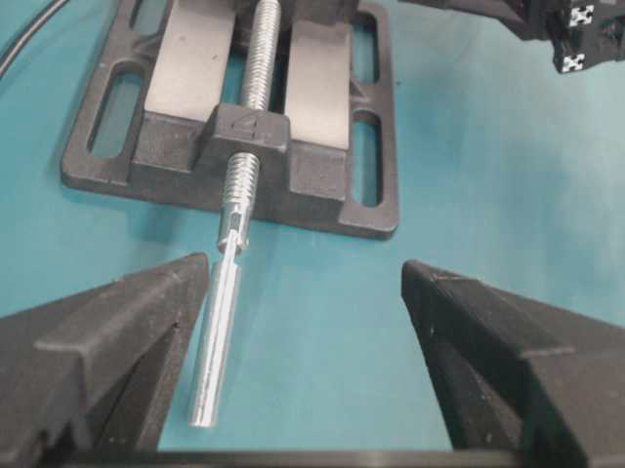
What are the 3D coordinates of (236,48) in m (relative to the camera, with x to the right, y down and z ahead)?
(-0.037, -0.104, 0.354)

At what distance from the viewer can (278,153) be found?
0.868ft

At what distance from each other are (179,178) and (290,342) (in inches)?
3.47

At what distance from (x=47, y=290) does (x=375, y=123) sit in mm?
199

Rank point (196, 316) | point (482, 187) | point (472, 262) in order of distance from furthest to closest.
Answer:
point (482, 187), point (472, 262), point (196, 316)

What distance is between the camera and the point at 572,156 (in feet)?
1.266

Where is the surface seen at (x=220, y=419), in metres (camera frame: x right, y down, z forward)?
(-0.032, 0.075, 0.247)

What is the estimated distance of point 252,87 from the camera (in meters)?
0.290

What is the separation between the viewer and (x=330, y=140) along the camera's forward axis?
1.002 feet

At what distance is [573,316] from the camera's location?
0.367 ft

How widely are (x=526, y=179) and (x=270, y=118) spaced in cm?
17.4

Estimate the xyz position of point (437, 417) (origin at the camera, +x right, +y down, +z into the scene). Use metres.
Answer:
(0.058, 0.081, 0.268)

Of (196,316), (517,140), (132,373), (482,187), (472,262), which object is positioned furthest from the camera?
(517,140)

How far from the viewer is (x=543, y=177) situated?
1.210ft

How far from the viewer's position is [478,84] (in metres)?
0.405

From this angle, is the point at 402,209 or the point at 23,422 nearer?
the point at 23,422

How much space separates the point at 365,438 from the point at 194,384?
0.081m

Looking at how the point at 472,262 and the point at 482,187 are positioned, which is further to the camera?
the point at 482,187

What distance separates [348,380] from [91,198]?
0.143 m

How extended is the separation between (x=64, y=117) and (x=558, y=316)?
0.875ft

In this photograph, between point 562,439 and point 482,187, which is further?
point 482,187

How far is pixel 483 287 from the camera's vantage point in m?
0.132

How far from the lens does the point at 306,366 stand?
0.267m
